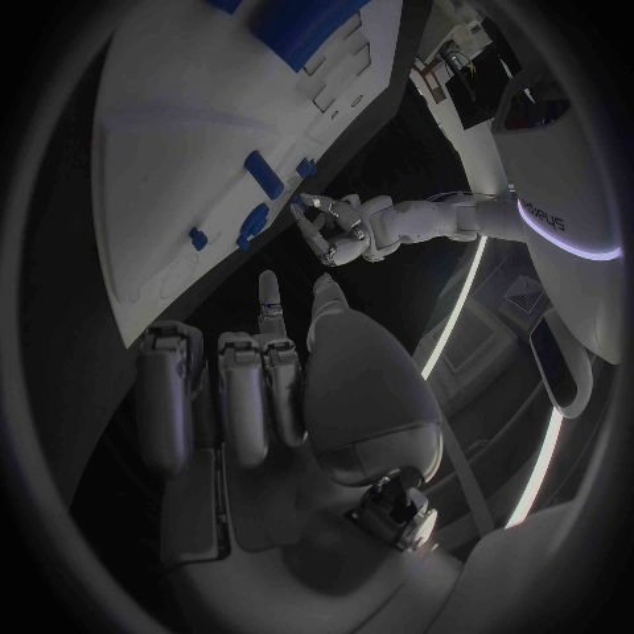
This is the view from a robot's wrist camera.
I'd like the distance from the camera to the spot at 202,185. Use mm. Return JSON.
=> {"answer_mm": 104}
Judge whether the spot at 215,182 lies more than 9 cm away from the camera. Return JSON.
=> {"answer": true}
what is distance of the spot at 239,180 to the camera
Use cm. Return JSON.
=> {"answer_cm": 14.6}
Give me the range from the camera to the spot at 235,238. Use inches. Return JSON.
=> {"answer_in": 11.7}
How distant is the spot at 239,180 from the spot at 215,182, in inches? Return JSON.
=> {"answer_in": 1.4}
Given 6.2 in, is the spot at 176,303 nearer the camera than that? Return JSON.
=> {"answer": false}
